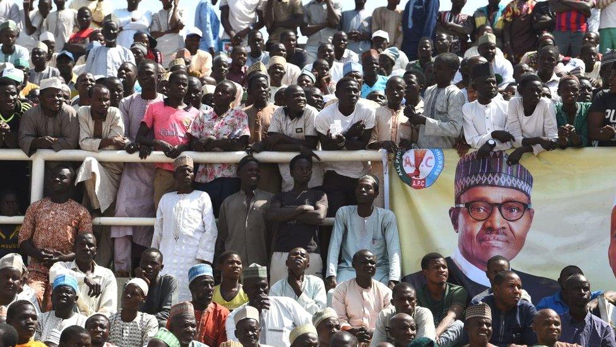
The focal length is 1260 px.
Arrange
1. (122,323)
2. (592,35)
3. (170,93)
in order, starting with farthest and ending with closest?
(592,35) > (170,93) > (122,323)

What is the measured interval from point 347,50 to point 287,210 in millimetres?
5731

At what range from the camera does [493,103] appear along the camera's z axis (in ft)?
39.4

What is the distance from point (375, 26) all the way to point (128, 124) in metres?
5.82

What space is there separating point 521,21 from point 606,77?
432cm

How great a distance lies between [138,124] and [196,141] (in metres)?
0.87

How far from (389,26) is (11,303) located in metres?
8.69

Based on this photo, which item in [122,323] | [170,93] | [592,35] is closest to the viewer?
[122,323]

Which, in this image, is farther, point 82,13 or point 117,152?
point 82,13

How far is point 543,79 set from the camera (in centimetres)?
1452

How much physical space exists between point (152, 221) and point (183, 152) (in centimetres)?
74

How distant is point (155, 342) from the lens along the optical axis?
979 cm

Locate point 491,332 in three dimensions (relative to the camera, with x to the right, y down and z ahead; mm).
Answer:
(1509, 1299, 10375)

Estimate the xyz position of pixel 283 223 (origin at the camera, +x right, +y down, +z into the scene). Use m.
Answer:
(-0.23, 0.47, 11.94)

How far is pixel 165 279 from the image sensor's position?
11469mm

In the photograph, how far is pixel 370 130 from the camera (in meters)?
12.3

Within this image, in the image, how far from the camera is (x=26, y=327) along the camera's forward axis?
10.0 m

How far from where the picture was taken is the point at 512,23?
1728cm

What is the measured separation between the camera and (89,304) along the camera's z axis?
11.4 metres

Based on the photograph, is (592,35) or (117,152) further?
(592,35)

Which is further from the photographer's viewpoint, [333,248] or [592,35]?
[592,35]

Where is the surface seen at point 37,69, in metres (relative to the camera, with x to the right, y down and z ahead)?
(-3.55, -1.37, 16.62)

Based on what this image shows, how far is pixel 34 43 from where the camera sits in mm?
18609
